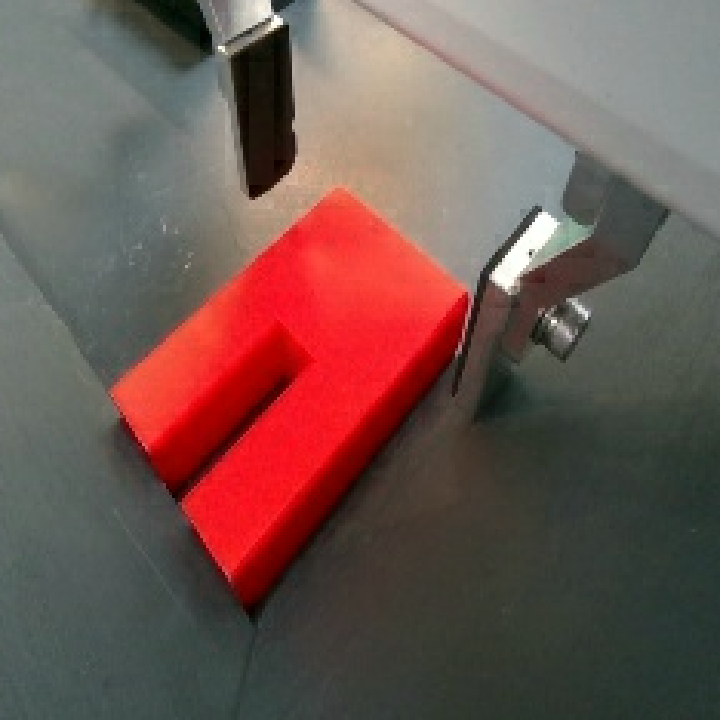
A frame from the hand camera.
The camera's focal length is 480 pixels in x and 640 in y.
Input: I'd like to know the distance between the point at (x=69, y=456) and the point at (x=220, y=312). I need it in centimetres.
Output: The distance is about 5.5 centimeters.
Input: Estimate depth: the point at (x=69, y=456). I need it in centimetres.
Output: Estimated at 13.0 centimeters.
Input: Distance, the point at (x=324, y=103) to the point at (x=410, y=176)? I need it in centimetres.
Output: It comes to 6.4 centimeters.
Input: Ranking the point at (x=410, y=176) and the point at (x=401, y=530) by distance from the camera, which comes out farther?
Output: The point at (x=410, y=176) is more distant.
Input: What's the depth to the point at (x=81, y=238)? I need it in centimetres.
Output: Looks like 20.7 centimeters.
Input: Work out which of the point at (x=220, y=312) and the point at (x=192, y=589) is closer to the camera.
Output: That would be the point at (x=192, y=589).
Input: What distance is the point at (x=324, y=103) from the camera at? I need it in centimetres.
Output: 25.3 centimeters.
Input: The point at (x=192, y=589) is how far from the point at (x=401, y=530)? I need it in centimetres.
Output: ~6.1 centimeters
